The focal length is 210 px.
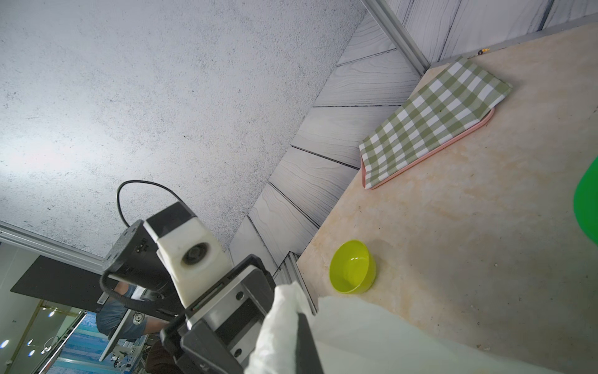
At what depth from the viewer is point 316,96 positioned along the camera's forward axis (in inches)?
24.74

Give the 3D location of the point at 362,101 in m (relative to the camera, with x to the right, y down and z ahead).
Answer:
(0.212, -0.284, 0.655)

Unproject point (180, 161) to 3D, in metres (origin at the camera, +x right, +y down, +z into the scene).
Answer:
(-0.329, -0.099, 0.601)

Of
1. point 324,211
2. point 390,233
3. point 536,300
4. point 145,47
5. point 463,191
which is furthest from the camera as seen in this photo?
point 324,211

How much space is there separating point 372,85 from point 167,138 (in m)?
0.620

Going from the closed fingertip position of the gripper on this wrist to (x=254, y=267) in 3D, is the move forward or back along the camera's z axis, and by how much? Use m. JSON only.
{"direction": "forward", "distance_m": 0.090}

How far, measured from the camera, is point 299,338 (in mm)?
77

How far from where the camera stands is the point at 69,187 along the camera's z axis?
1.826 feet

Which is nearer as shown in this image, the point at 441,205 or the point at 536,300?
the point at 536,300

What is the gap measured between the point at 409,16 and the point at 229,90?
0.524 meters

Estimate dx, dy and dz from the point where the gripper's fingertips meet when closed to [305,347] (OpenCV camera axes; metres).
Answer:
(0.003, -0.003, -0.023)

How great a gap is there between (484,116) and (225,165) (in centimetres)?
61.9

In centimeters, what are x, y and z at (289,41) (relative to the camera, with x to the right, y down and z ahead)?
(-1.5, -40.2, 57.3)

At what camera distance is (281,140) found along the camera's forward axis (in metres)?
0.645

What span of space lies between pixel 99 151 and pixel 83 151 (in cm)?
3.4

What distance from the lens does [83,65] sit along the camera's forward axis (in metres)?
0.496

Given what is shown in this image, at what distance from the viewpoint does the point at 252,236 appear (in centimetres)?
71.5

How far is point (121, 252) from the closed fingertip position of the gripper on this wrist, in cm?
19.0

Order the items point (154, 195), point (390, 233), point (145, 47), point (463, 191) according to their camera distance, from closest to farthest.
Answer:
1. point (463, 191)
2. point (390, 233)
3. point (145, 47)
4. point (154, 195)

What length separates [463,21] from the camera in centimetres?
49.0

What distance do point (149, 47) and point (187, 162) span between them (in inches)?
10.60

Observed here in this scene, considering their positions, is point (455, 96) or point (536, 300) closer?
point (536, 300)

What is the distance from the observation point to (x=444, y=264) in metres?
0.339

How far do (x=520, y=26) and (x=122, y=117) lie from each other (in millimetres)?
921

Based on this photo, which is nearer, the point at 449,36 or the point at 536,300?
the point at 536,300

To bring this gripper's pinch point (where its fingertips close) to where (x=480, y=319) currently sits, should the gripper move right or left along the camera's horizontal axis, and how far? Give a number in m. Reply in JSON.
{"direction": "right", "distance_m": 0.244}

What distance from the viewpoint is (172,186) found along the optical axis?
61.4 centimetres
